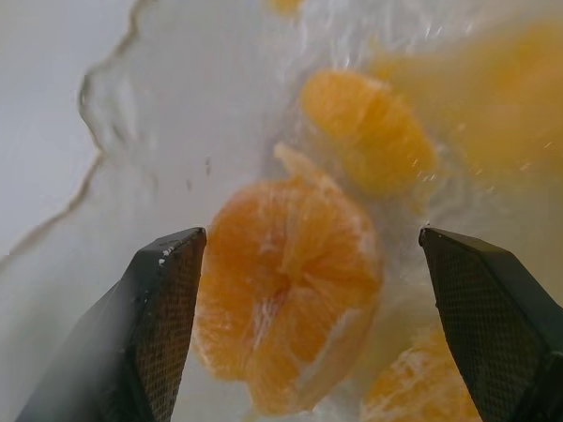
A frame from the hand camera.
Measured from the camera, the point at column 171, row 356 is 0.074 m away.
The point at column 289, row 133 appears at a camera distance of 0.124 m.
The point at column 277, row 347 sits 0.091 m from the camera.
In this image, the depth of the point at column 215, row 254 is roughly 0.102 m.
